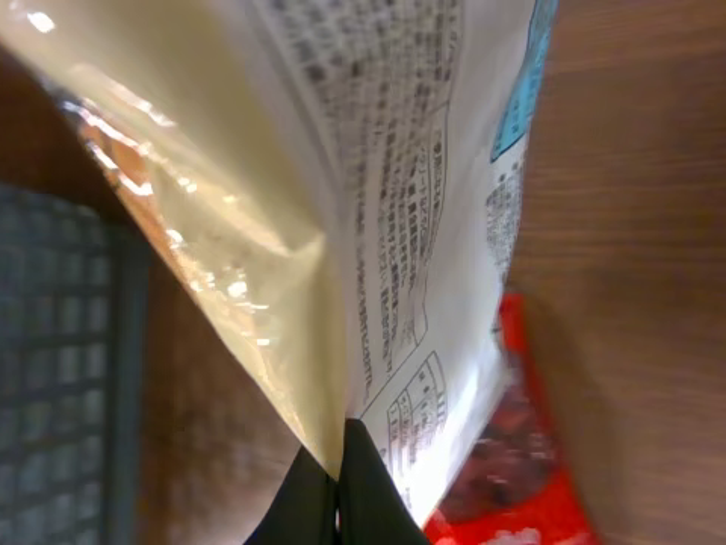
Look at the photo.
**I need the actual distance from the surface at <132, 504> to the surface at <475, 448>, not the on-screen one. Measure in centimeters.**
33 cm

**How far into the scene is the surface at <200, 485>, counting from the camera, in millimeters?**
383 mm

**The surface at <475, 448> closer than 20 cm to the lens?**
no

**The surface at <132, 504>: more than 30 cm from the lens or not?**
yes

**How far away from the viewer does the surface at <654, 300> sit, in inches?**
9 in

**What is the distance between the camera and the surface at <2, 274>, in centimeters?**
31 cm

